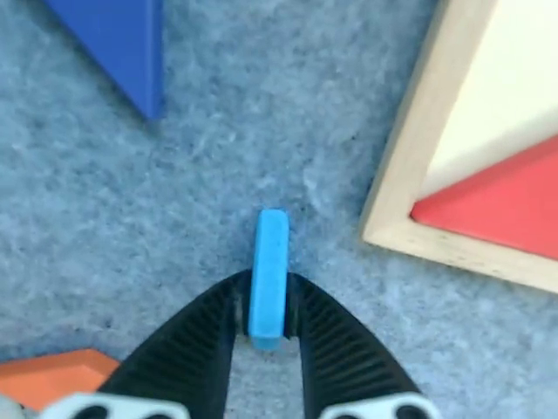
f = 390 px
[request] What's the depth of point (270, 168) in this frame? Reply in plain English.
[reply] In this image, the depth of point (270, 168) is roughly 105 millimeters.
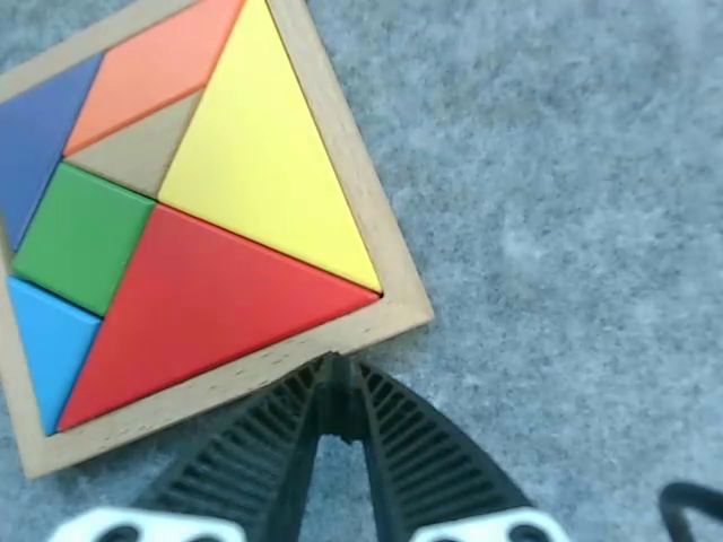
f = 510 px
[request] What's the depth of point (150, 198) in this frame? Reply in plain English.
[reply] In this image, the depth of point (150, 198) is roughly 144 millimeters.
